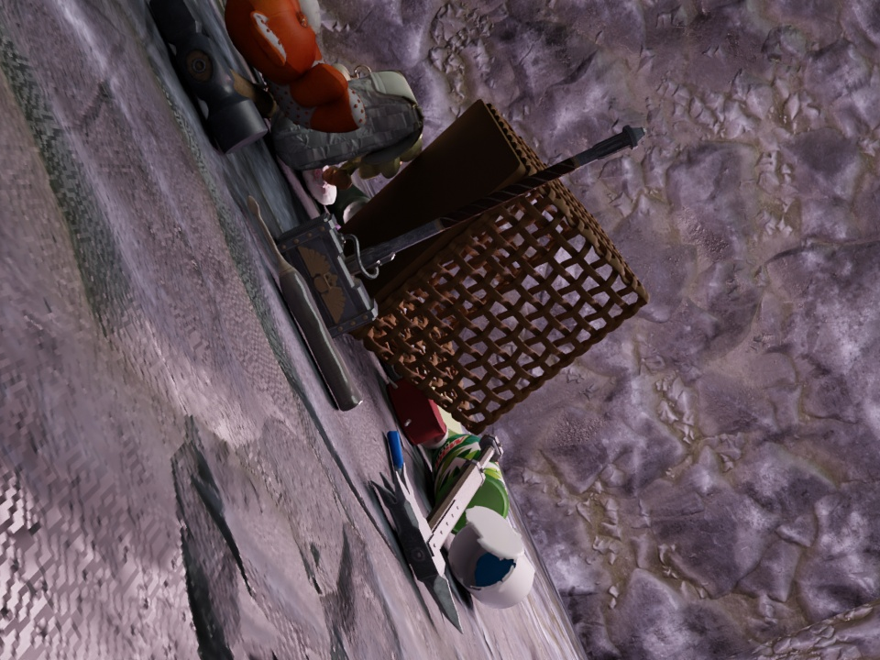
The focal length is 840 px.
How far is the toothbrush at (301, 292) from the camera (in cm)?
66.3
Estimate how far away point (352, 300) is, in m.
0.697
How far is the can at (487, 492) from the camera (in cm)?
100.8
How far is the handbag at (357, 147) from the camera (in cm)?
97.6
